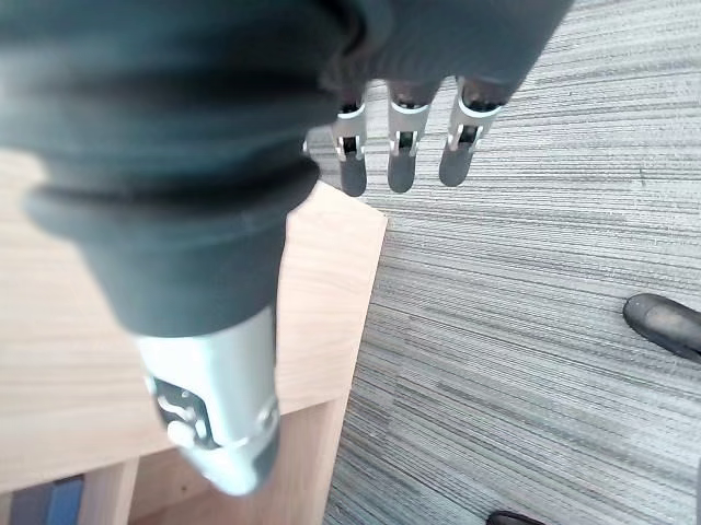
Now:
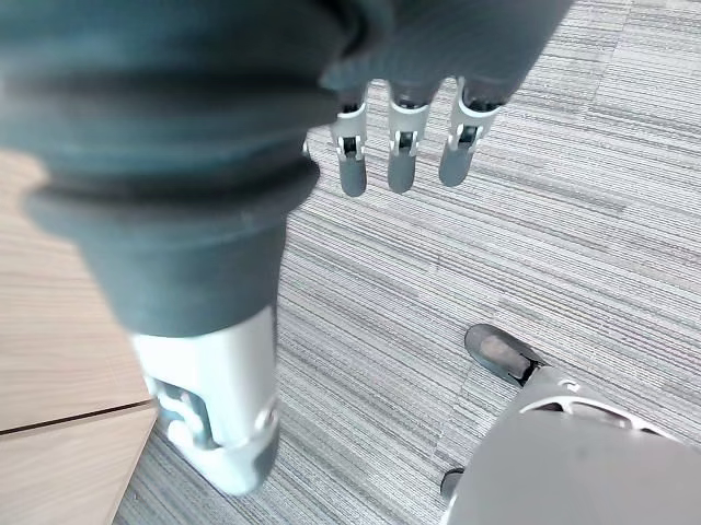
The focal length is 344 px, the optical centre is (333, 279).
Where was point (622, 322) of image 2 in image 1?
out of view
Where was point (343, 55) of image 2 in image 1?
on the gripper
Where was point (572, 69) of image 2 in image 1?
out of view
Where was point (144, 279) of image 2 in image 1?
on the gripper
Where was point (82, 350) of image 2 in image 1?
[283, 340]
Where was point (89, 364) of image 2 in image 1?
[288, 355]
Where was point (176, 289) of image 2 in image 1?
on the gripper
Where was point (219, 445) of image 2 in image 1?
on the gripper
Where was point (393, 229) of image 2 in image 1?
[569, 159]
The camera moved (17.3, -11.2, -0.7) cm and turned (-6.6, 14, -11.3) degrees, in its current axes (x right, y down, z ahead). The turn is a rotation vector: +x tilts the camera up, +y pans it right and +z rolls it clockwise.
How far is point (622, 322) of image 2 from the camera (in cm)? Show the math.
Same point in image 1: out of view, so can't triangulate
Estimated depth ≈ 51.0 cm
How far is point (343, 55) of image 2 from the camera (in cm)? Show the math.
Same point in image 1: it moves with the camera, so can't triangulate
Estimated depth ≈ 6.2 cm
